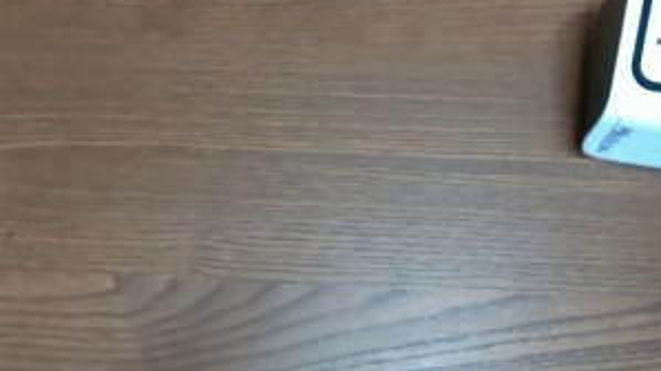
What distance separates point [620, 16] from point [531, 334]?
(A) 10.1 centimetres
(B) 43.6 centimetres
(C) 90.9 centimetres
(D) 21.0 centimetres
D

Work out how far point [620, 369] is from the camera's viewpoint.
(A) 45.7 centimetres
(B) 21.7 centimetres
A

How far is point [25, 219] from where the picture was taken?
(A) 46.3 centimetres
(B) 144.6 centimetres
(C) 81.8 centimetres
(D) 255.5 centimetres
A

Is point [531, 334] more distant from the camera than 32 centimetres?
(A) No
(B) Yes
B

At what distance from the camera does point [620, 16] appear?
(A) 28.9 centimetres
(B) 17.8 centimetres
(C) 46.8 centimetres
(D) 11.0 centimetres
C

how far is point [25, 219] from point [620, 369] in real life
(A) 39.8 centimetres
(B) 23.6 centimetres
A

